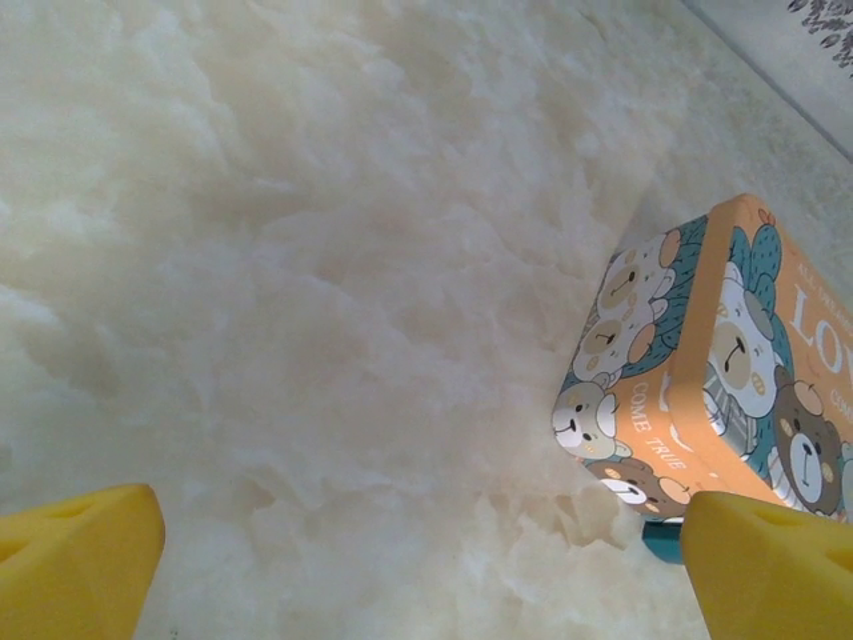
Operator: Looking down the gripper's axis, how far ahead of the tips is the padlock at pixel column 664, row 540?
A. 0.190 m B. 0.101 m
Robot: B
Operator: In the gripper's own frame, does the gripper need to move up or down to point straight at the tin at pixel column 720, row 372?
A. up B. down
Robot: B
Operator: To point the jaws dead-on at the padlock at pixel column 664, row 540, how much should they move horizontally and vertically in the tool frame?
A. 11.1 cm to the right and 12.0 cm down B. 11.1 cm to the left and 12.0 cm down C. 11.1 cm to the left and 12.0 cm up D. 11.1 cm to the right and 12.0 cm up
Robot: A
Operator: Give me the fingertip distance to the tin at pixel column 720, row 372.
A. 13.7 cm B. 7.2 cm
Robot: A
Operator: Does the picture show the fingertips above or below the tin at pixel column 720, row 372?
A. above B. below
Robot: B
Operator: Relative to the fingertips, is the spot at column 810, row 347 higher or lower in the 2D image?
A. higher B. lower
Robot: A
